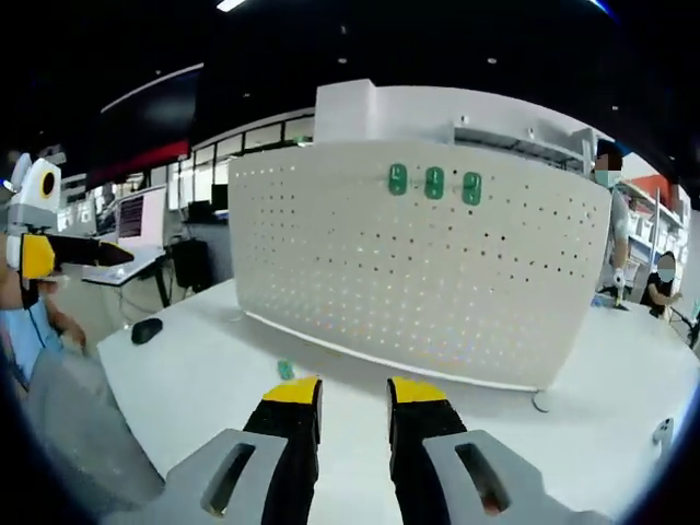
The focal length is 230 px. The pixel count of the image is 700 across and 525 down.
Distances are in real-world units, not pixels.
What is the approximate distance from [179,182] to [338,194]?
6083 mm

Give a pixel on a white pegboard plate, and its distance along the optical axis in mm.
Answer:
[438,284], 325 mm

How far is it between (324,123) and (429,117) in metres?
1.305

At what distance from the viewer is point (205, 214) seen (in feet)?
8.205

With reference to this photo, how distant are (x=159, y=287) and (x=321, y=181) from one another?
88.9 centimetres

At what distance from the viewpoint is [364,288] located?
14.73 inches

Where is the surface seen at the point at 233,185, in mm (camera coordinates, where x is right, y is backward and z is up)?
(-261, -429, 185)

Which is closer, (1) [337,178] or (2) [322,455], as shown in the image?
(2) [322,455]

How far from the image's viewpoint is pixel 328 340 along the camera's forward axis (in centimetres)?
44.0

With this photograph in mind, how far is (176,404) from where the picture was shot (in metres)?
0.237

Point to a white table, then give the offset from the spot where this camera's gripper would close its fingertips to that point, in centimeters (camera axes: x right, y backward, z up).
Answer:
(197,383), offset (-27.7, -16.5, -13.5)

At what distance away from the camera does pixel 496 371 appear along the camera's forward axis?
0.321 m

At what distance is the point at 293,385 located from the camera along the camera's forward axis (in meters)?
0.095

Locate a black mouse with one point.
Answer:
[146, 328]

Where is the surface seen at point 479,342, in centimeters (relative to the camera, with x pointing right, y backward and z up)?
(20.1, -32.1, -11.5)

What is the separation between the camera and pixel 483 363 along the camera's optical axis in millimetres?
327

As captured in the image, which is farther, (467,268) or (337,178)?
(337,178)

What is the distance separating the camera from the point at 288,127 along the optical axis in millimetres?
3452

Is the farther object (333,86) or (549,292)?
(333,86)

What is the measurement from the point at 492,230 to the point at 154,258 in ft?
2.962
